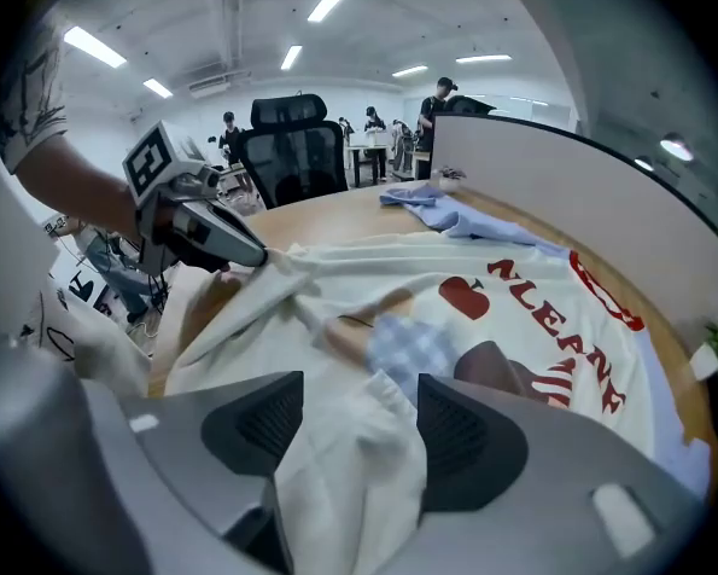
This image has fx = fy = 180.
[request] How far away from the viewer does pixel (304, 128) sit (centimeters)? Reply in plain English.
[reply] Roughly 68.8 cm from the viewpoint.
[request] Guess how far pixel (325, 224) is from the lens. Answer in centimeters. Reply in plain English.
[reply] 32.3 cm from the camera.
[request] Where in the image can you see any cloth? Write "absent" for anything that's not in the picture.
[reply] (519, 324)
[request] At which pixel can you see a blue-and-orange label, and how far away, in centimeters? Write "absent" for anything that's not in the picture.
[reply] absent
